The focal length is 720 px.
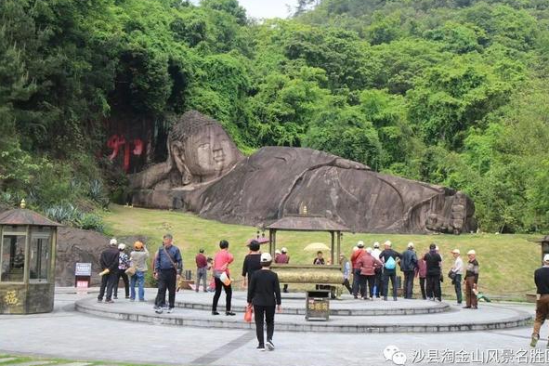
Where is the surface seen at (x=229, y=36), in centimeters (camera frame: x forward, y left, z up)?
(6813, 421, 1380)

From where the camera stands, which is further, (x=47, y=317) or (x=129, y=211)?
(x=129, y=211)

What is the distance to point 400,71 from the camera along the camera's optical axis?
70405mm

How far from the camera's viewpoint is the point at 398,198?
35909mm

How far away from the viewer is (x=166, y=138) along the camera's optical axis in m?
47.5

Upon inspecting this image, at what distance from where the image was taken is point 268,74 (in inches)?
2406

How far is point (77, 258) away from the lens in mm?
28900

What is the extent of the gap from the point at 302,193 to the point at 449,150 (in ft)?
77.8

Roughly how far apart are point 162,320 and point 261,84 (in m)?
45.3

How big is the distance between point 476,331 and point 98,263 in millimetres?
17329

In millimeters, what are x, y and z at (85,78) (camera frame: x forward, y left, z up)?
(41901, 10922, 6053)

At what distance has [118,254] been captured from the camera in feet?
63.9

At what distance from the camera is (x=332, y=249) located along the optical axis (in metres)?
23.3

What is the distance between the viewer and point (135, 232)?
33622 millimetres

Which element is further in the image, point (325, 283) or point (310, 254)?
point (310, 254)

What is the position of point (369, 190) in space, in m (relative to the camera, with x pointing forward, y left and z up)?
(36.61, -4.81, -0.40)

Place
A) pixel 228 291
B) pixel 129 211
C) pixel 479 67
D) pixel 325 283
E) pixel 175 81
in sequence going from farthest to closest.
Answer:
1. pixel 479 67
2. pixel 175 81
3. pixel 129 211
4. pixel 325 283
5. pixel 228 291

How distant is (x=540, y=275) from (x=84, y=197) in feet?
96.8

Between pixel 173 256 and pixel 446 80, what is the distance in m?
44.0

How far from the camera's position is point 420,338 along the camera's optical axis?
1460cm

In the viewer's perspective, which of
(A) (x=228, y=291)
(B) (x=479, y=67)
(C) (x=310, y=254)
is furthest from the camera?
(B) (x=479, y=67)

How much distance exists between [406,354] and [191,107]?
1577 inches

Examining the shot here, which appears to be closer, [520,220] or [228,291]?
[228,291]
